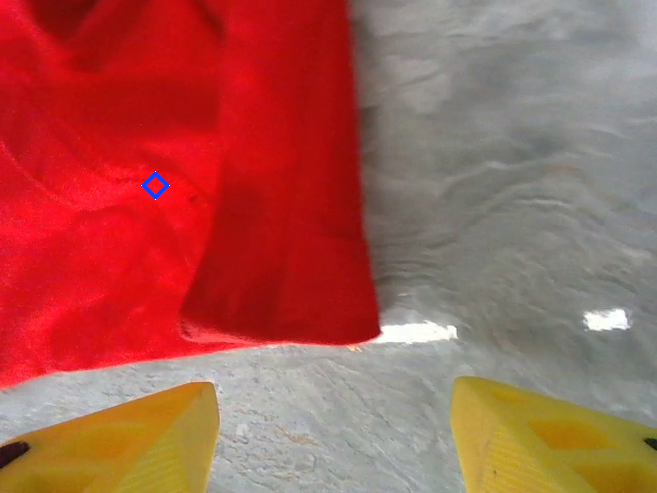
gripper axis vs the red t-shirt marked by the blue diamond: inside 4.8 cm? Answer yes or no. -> no
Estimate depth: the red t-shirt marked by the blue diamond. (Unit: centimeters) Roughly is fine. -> Its depth is about 12 cm.
